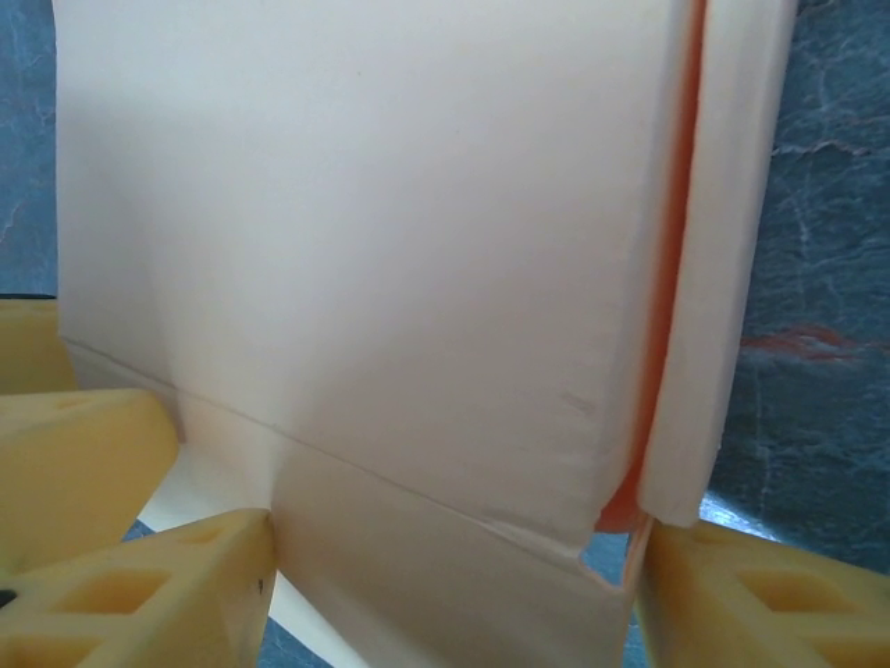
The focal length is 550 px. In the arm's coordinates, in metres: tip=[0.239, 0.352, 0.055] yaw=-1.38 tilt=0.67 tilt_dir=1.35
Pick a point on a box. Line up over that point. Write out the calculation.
Box: at (376, 238)
Spot straight below the gripper: (452, 534)
Gap right in the image ~ -0.007 m
Gap up in the image ~ 0.050 m
Image right, in the arm's axes = (cos(yaw), sin(yaw)) = (cos(-1.38), sin(-1.38)) = (0.190, -0.982)
Image up, in the arm's axes = (-sin(yaw), cos(yaw)) = (0.982, 0.190)
Move = gap right * image right + gap up * image up = -0.007 * (0.190, -0.982) + 0.050 * (0.982, 0.190) = (0.048, 0.016) m
Goal = tip + move = (0.239, 0.352) + (0.048, 0.016) = (0.287, 0.368) m
Distance to move = sqrt(0.048**2 + 0.016**2) = 0.051 m
Lined up before the move (within 0.02 m)? 0.051 >= 0.02, so no
